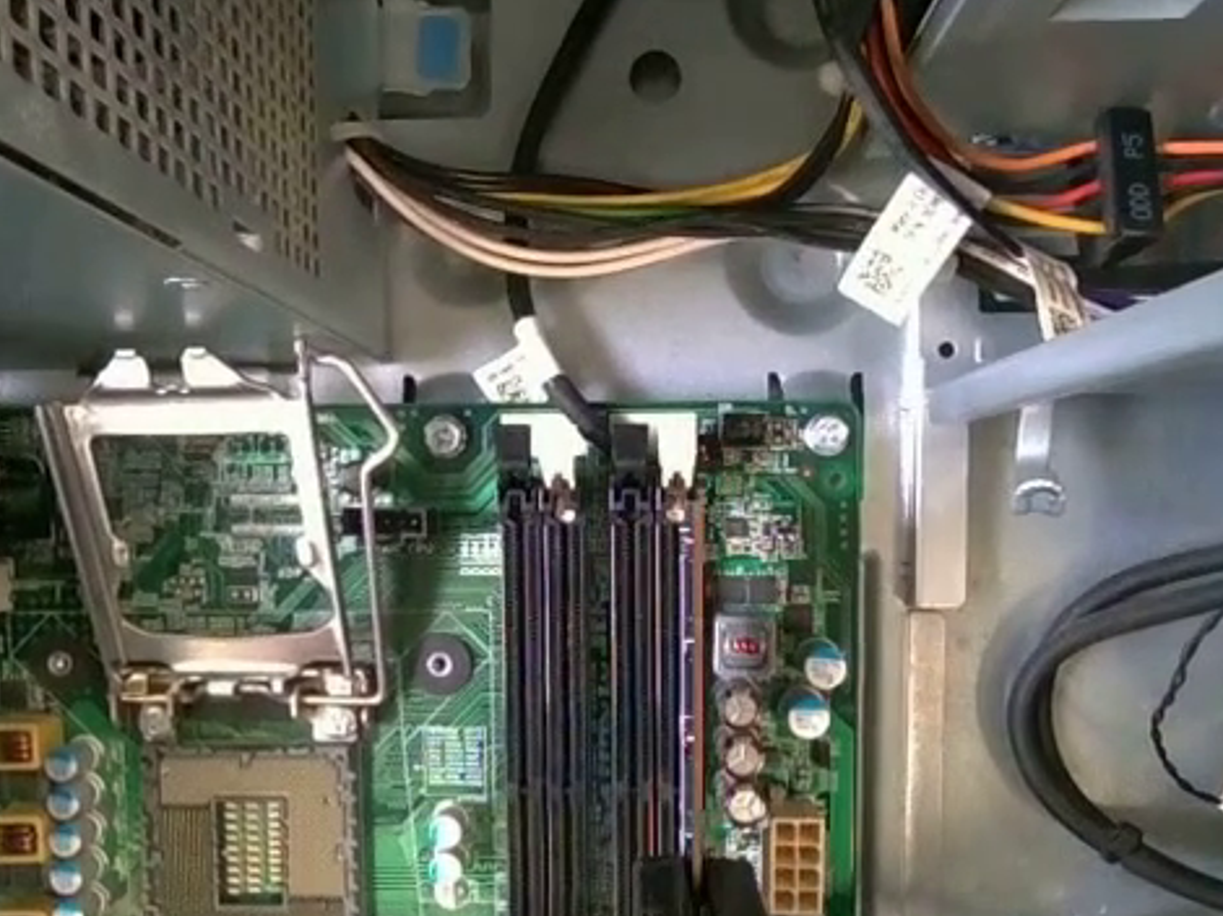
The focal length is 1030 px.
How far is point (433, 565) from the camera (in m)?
0.197
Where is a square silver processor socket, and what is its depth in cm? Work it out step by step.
Pixel: (253, 844)
Edges: (154, 853), (357, 853)
Apparent size = 357 − 154 = 203 px
Real size ≈ 4.0 cm
Distance = focal length × real size / apparent size = 1030 × 4.0 / 203 = 20.3 cm
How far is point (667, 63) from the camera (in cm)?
19.9
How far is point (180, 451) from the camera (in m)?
0.196
